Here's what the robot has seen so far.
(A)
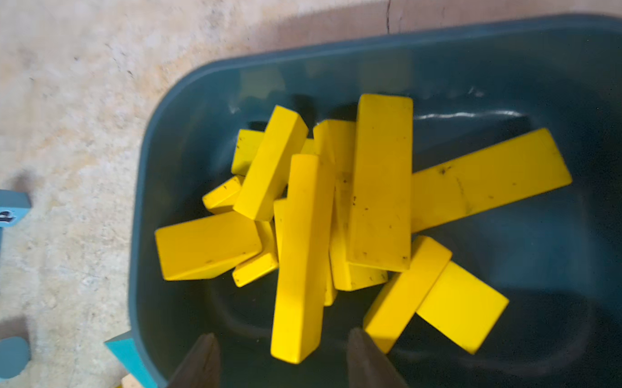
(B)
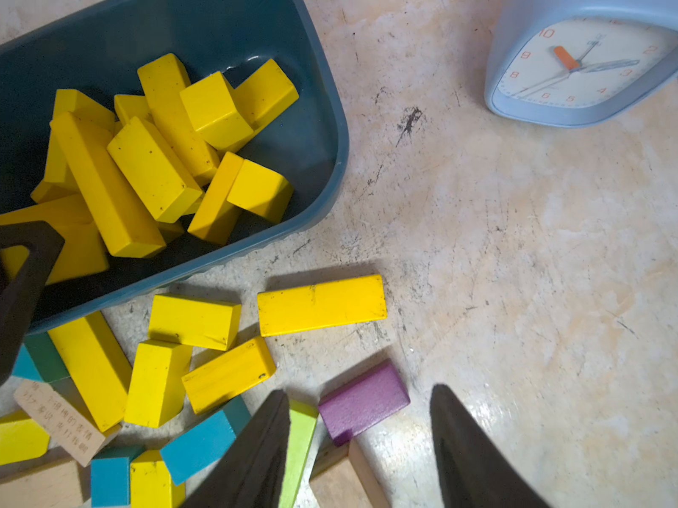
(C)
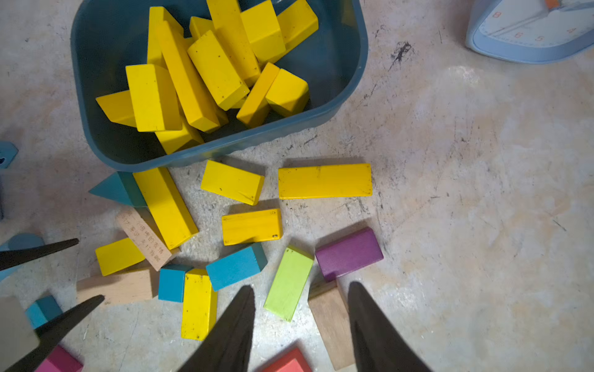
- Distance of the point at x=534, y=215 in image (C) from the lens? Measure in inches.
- 7.7 inches
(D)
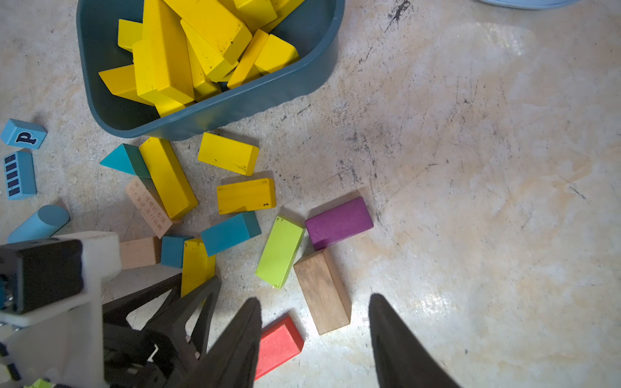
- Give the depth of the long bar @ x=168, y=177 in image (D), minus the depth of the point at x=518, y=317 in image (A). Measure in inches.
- 2.5 inches
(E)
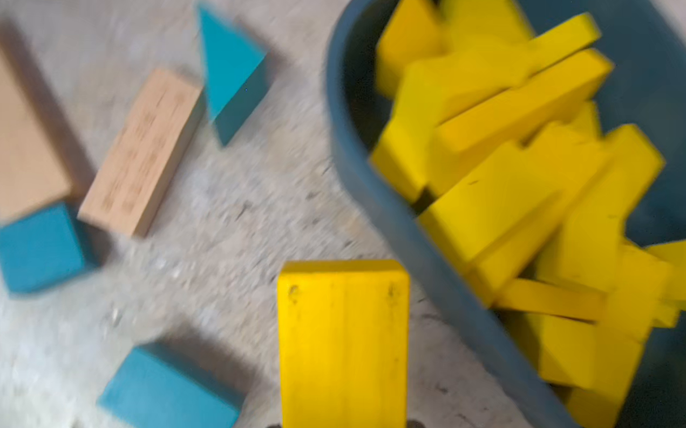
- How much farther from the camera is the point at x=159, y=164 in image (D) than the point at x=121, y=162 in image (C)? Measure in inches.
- 2.7 inches
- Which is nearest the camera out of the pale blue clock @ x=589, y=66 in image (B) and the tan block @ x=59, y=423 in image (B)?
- The pale blue clock
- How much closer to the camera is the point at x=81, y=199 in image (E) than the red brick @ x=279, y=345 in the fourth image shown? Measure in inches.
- 1.5 inches
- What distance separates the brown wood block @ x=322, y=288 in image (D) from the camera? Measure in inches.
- 7.3 inches
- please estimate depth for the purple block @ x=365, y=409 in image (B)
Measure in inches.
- 7.7 inches
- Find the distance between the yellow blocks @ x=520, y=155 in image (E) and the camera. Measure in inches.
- 6.2 inches
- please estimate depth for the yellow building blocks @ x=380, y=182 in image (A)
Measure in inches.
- 6.6 inches
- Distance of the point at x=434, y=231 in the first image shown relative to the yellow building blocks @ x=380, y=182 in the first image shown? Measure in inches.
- 2.0 inches
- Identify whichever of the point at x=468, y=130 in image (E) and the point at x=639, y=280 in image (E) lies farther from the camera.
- The point at x=639, y=280 in image (E)
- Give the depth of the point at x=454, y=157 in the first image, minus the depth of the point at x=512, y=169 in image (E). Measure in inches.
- 1.4 inches
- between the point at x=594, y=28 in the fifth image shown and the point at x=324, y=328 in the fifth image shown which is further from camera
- The point at x=594, y=28 in the fifth image shown
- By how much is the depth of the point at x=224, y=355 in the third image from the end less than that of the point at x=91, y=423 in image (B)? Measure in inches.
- 6.1 inches
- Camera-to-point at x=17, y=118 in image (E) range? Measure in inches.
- 6.5 inches
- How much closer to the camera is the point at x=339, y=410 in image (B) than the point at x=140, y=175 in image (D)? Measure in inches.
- 1.5 inches
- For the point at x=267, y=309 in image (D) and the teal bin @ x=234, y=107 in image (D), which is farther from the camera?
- The point at x=267, y=309 in image (D)
